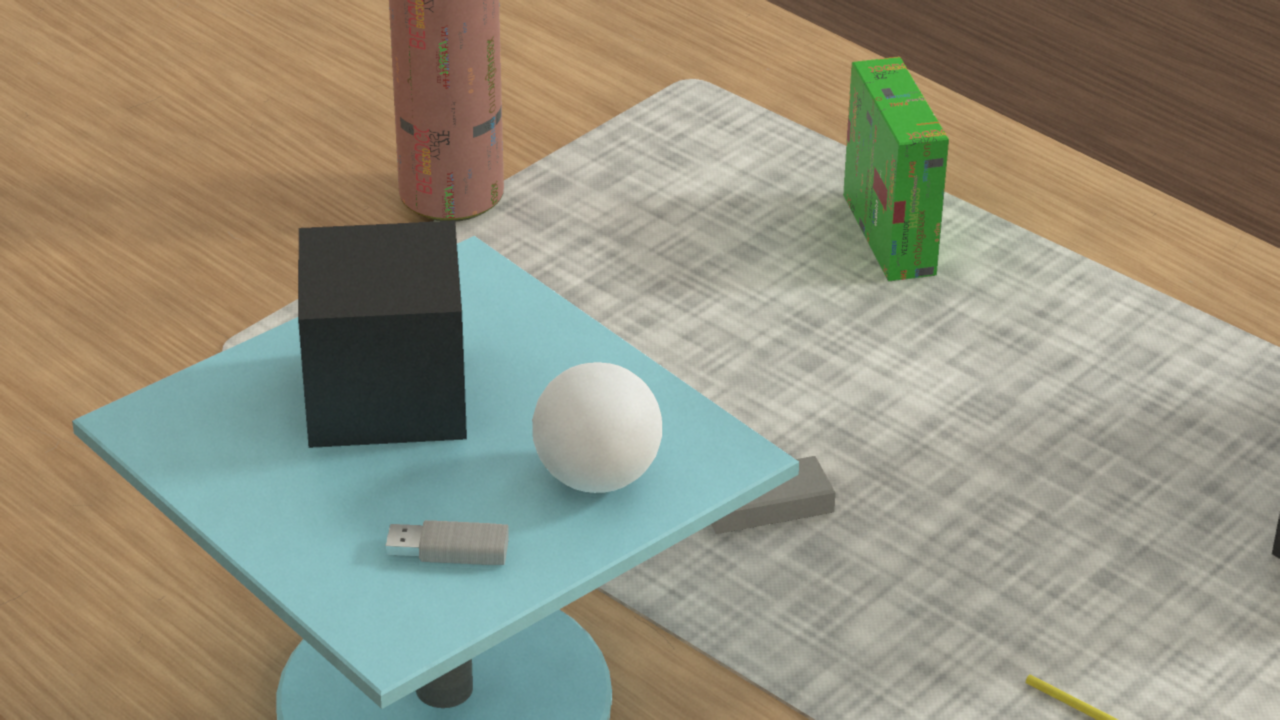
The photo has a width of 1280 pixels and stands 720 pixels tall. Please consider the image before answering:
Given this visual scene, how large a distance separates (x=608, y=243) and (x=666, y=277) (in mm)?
41

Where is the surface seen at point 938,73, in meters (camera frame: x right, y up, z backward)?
(0.317, 0.304, -2.893)

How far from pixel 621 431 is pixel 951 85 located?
1.968 meters

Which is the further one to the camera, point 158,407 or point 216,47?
point 216,47

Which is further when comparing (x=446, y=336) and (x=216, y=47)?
(x=216, y=47)

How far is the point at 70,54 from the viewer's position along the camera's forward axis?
1.499 meters

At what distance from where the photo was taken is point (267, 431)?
3.334 ft

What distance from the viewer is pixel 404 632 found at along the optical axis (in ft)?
3.047

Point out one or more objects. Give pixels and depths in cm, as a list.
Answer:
- box [895, 168]: 129.1 cm
- USB stick [450, 542]: 95.3 cm

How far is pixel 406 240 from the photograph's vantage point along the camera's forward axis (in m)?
1.014

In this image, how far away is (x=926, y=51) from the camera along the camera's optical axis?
9.613 feet

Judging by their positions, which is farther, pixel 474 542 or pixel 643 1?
pixel 643 1

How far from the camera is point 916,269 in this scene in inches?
52.25

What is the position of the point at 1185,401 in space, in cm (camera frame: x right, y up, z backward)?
(25.1, -1.9, -125.4)

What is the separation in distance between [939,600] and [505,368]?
22.3 cm

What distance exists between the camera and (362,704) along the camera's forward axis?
1.081 m

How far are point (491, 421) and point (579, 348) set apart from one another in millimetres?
56

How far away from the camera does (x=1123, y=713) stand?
109.0 cm
